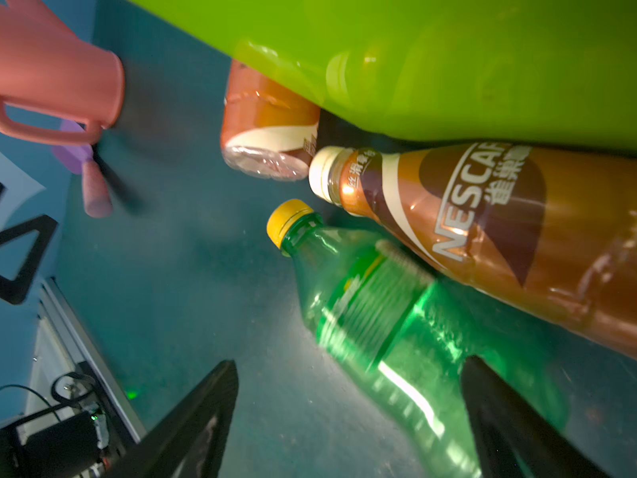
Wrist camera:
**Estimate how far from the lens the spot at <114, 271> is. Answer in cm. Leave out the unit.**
39.5

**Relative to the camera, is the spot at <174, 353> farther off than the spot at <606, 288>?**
yes

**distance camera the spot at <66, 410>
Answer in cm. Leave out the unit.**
41.5

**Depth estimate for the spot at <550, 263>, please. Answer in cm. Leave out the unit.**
7.5

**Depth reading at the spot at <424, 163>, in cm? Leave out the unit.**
10.7

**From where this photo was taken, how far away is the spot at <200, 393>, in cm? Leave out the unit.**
8.5

